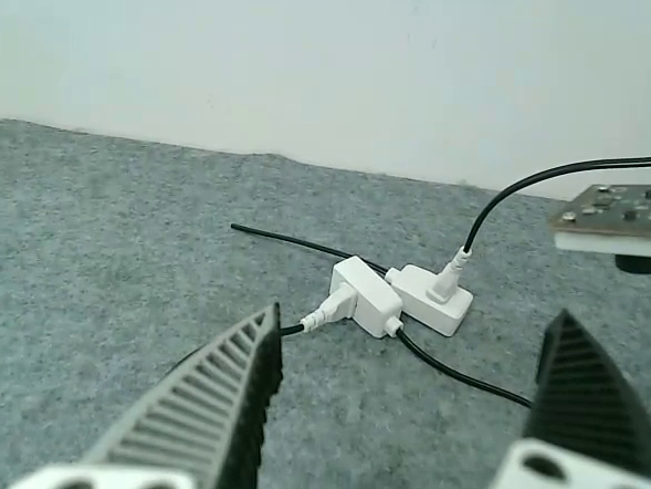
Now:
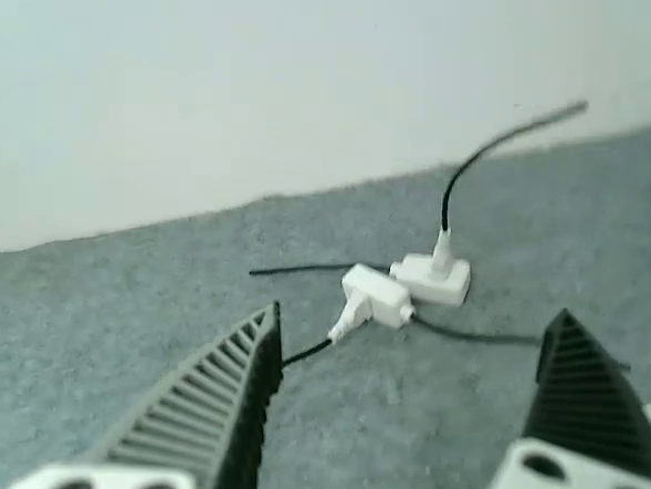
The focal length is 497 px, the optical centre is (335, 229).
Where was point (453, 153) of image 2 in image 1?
[478, 176]
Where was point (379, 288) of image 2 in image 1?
[372, 289]
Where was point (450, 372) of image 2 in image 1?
[421, 406]
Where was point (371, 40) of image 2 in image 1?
[443, 27]
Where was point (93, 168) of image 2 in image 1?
[95, 56]
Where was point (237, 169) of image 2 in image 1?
[250, 113]
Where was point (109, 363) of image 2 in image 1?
[43, 271]
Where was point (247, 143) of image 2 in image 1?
[271, 88]
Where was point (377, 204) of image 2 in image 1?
[385, 200]
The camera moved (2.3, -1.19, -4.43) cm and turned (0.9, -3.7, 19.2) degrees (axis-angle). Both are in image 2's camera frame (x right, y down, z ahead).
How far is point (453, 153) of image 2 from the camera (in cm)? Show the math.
In image 1: (478, 176)
Lens distortion: small
Without the rotation = (478, 176) rotated by (-0.9, 3.7, -19.2) degrees = (488, 133)
Parallax in x = 488 − 453 = 35 px
Pixels from centre = 488 − 335 = 153 px
Depth = (focal length × move right − pixels from centre × move ahead) / parallax = (497 × 2.3 − 153 × (-4.43)) / 35 = (1143.1 − (-677.79)) / 35 = 1820.89 / 35 = 52.0 cm
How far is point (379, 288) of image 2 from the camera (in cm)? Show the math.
In image 1: (372, 289)
Lens distortion: small
Without the rotation = (372, 289) rotated by (-0.9, 3.7, -19.2) degrees = (423, 276)
Parallax in x = 423 − 379 = 44 px
Pixels from centre = 423 − 335 = 88 px
Depth = (focal length × move right − pixels from centre × move ahead) / parallax = (497 × 2.3 − 88 × (-4.43)) / 44 = (1143.1 − (-389.84)) / 44 = 1532.94 / 44 = 34.8 cm
